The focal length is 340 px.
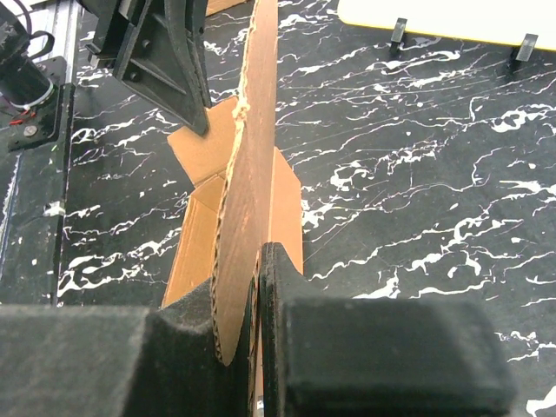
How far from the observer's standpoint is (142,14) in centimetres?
24.5

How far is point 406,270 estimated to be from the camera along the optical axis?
1.016ft

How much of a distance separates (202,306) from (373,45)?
0.493 metres

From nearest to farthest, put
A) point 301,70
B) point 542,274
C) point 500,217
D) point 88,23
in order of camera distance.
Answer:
point 542,274
point 500,217
point 301,70
point 88,23

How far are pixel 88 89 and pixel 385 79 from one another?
0.439 metres

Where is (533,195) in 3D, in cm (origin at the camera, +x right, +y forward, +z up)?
(24.7, 32.7, 1.5)

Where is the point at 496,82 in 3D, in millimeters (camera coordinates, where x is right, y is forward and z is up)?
(262, 406, 155)

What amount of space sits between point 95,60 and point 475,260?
35.7cm

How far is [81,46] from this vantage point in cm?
59.0

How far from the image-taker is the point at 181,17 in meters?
0.252

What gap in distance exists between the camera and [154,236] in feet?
1.207

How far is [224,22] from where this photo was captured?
0.558 metres

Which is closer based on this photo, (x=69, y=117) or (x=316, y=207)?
(x=316, y=207)

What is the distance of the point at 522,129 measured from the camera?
36.8cm

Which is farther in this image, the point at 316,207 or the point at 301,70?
the point at 301,70

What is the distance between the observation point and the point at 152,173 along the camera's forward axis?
414 mm

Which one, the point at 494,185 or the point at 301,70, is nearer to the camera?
the point at 494,185

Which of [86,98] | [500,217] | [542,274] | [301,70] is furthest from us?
[86,98]

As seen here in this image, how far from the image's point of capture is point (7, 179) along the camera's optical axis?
1.464 feet

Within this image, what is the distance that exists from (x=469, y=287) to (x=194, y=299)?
28.5cm

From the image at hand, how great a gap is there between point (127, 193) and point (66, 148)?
14.0cm

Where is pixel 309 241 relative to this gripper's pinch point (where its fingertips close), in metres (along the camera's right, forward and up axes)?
(0.039, 0.189, -0.012)

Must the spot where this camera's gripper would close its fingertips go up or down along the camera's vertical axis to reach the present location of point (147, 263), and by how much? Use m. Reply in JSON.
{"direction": "down", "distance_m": 0.037}

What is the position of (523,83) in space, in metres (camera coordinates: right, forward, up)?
(0.290, 0.400, 0.151)

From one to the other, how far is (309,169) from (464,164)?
6.40 inches

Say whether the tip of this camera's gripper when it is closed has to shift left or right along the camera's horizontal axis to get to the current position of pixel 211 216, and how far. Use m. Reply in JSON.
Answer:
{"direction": "left", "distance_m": 0.057}

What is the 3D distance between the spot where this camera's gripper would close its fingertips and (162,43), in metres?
0.205
